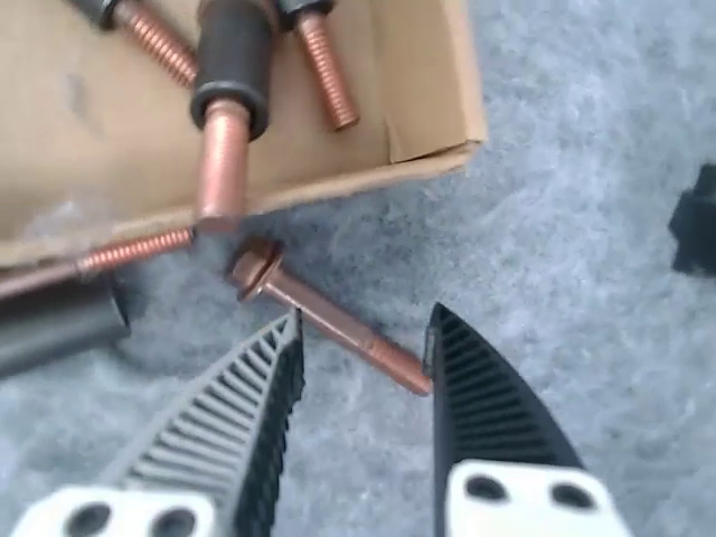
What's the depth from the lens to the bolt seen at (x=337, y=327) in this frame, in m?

0.146 meters

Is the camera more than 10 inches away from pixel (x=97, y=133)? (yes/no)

No

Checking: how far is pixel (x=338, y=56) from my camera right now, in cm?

14.2 centimeters

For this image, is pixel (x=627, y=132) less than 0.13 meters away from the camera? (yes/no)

No

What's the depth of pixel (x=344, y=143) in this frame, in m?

0.150 meters

